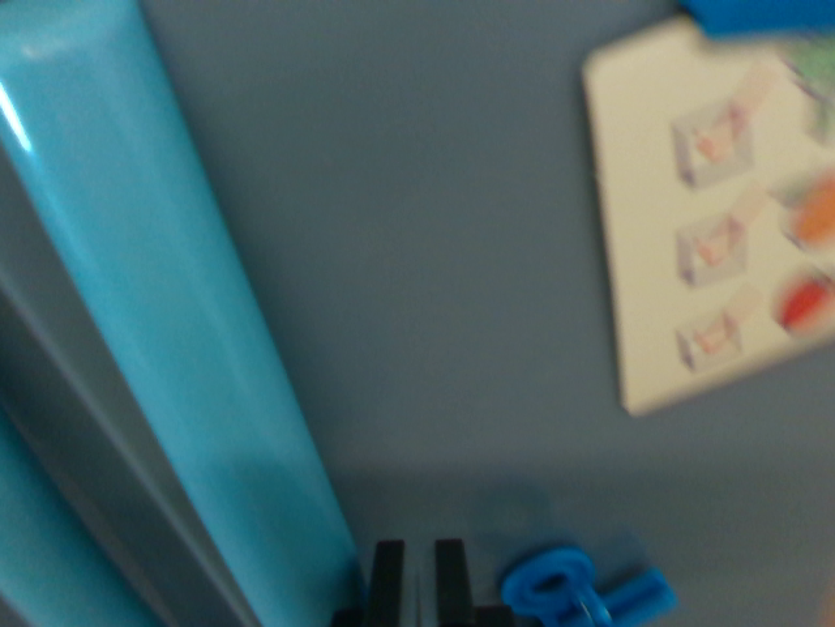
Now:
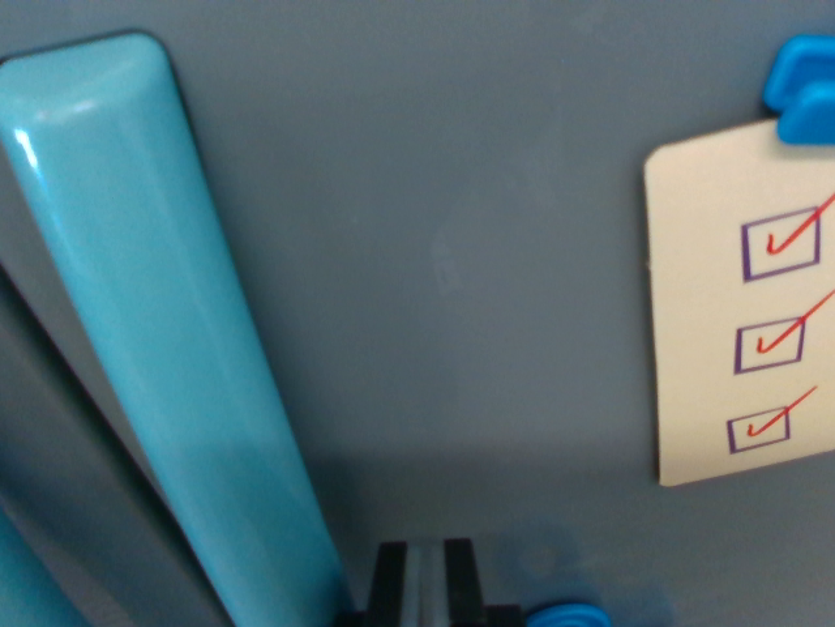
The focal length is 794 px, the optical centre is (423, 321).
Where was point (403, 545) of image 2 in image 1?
on the gripper
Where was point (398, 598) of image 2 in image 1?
on the gripper
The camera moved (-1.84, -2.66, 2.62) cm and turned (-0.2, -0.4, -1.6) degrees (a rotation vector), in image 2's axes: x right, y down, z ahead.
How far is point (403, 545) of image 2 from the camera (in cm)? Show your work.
Match in image 1: it moves with the camera, so can't triangulate
Depth: about 14.7 cm
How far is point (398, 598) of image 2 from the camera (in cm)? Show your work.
Match in image 1: it moves with the camera, so can't triangulate
Depth: about 12.5 cm
